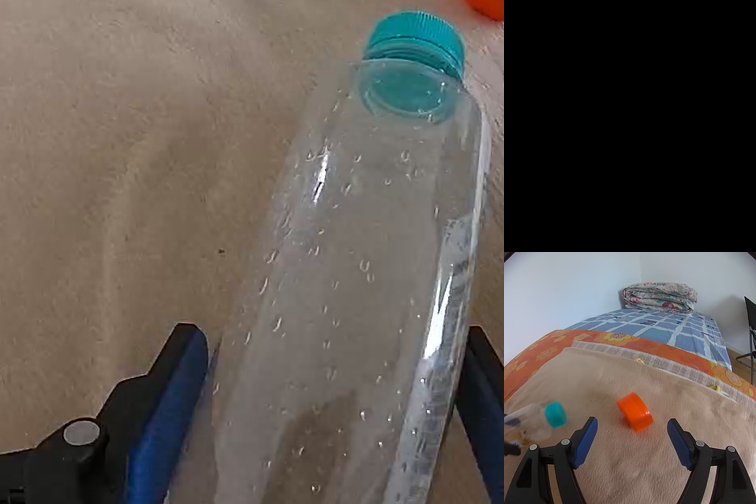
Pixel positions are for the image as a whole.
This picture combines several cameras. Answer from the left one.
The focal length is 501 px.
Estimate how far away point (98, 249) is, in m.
0.14
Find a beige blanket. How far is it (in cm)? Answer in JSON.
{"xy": [81, 143], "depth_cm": 14.8}
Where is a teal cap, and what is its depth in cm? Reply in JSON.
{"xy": [417, 41], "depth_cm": 13.8}
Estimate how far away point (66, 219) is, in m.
0.14
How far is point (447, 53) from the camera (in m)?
0.14
